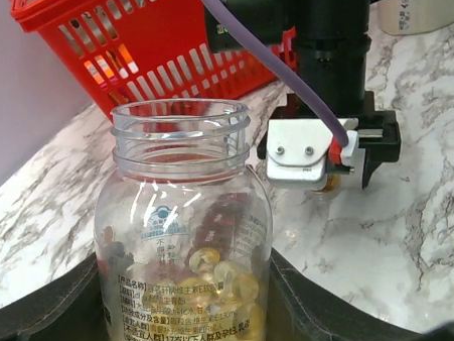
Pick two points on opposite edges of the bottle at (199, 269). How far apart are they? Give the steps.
Real size ≈ 4.5 cm
Edges: (100, 269), (267, 269)
Apparent size = 267 − 100 = 167 px
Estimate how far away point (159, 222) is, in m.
0.093
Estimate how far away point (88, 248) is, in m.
0.500
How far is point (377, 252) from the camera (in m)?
0.363
